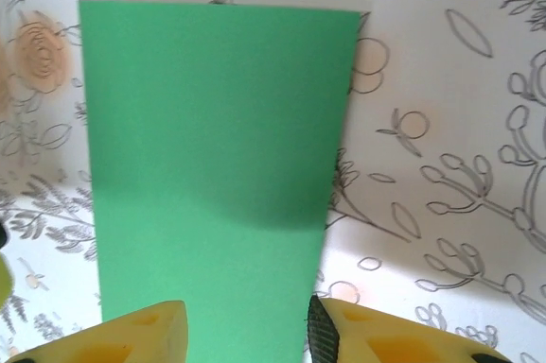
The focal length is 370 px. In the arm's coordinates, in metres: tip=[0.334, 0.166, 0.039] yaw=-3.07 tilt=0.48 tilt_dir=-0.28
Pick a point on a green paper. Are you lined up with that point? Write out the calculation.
Green paper: pixel (217, 101)
Spot straight below the gripper: (288, 263)
Offset right in the image ≈ -0.023 m
Offset up in the image ≈ 0.050 m
Image right, in the arm's axes = (cos(yaw), sin(yaw)) = (cos(-3.07), sin(-3.07)) = (-0.997, -0.072)
Image up, in the arm's axes = (-sin(yaw), cos(yaw)) = (0.072, -0.997)
Move = offset right × image right + offset up × image up = -0.023 × (-0.997, -0.072) + 0.050 × (0.072, -0.997) = (0.027, -0.048) m
Target = tip + move = (0.334, 0.166) + (0.027, -0.048) = (0.361, 0.118) m
Length of the move = √(0.027² + (-0.048)²) = 0.055 m
Lined up (within 0.02 m)? 0.055 ≥ 0.02, so no
